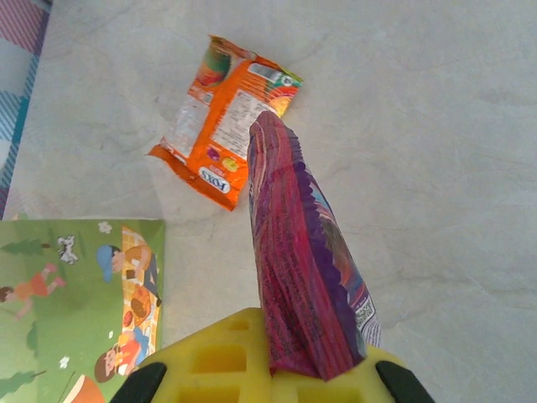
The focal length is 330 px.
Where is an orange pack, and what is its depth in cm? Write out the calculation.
Location: (237, 84)
Edges: (189, 183), (258, 56)
Size in the image = √((258 - 189)² + (183 - 56)²) = 145 px
Physical size ≈ 15.5 cm
Depth = focal length × physical size / size in the image = 330 × 15.5 / 145 = 35.3 cm
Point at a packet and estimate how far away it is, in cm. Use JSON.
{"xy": [321, 321], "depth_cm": 6.1}
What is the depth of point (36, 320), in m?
0.24
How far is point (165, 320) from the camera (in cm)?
38.5
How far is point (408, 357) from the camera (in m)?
0.27
